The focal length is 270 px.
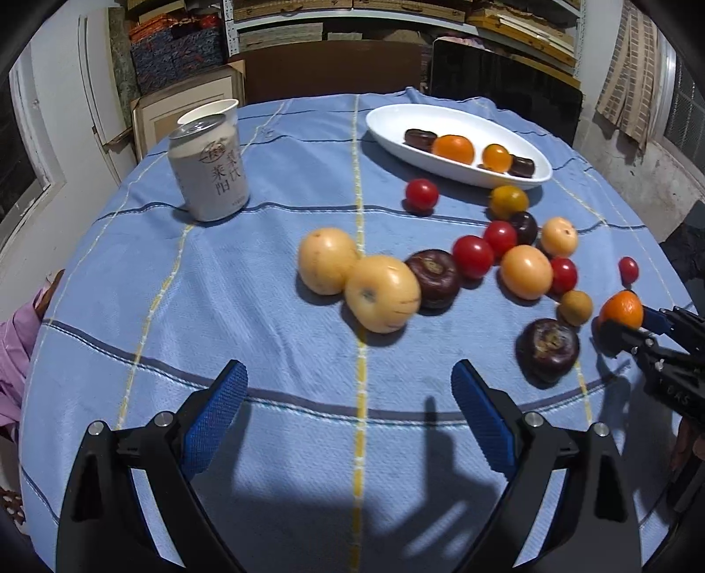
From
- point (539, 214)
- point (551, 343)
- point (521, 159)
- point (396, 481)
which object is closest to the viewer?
point (396, 481)

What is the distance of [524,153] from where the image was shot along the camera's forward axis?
0.304 m

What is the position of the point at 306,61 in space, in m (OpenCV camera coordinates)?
(-0.190, -1.025, 0.882)

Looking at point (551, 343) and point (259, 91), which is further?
point (259, 91)

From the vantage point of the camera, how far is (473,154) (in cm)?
23.7

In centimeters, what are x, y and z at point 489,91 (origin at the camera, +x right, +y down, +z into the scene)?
(88.2, -124.6, 117.9)

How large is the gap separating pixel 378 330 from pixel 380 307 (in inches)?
0.55

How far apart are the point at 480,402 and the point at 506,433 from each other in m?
0.019

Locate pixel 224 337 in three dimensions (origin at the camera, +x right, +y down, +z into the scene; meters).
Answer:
(-0.077, 0.029, 0.154)

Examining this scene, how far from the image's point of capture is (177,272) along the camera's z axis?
0.186m

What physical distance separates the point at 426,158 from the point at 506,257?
0.410ft

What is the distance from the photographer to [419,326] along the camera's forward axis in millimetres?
161

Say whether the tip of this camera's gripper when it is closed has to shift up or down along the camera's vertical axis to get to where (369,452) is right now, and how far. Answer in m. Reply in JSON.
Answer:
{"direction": "down", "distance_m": 0.045}

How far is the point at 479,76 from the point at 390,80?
698 millimetres

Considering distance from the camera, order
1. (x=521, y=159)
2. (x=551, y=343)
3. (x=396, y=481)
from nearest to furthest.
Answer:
(x=396, y=481)
(x=551, y=343)
(x=521, y=159)

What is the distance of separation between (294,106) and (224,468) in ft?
1.907

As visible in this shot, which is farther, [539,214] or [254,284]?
[539,214]

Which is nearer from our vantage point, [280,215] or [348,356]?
[348,356]

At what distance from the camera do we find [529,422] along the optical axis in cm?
6.3

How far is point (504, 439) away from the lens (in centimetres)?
6.2

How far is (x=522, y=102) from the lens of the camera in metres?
1.078

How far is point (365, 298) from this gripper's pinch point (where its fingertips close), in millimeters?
34

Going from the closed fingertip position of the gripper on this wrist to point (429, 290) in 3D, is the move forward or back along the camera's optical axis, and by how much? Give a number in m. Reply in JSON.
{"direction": "forward", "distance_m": 0.026}

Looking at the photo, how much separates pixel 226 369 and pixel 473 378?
0.098m

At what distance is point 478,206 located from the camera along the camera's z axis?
0.237 m

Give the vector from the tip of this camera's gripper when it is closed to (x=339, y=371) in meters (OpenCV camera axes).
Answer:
(-0.005, 0.010, 0.014)

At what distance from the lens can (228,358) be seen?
14.6 cm
